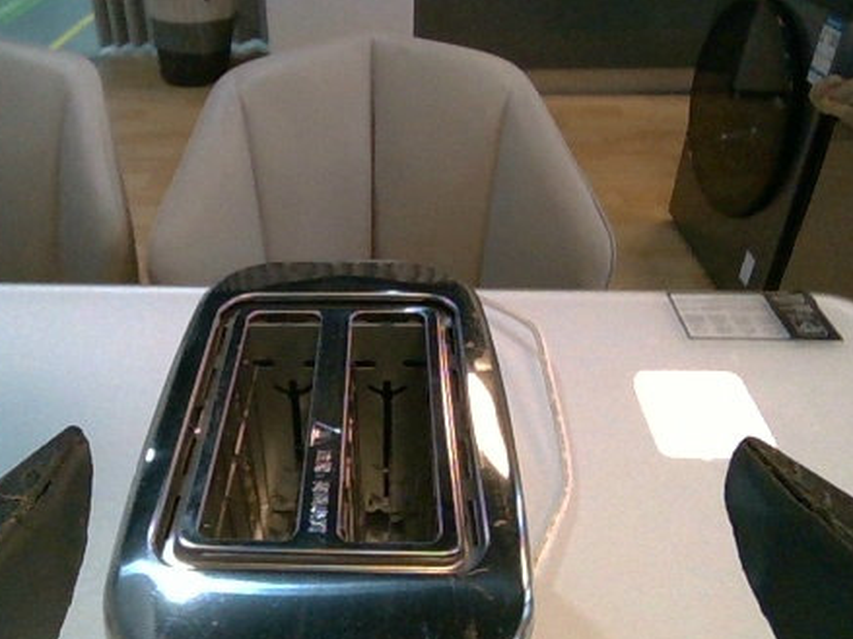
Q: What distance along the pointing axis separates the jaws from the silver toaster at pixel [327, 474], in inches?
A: 6 inches
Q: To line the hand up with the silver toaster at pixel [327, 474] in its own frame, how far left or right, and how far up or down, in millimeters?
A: left by 15 millimeters and down by 150 millimeters
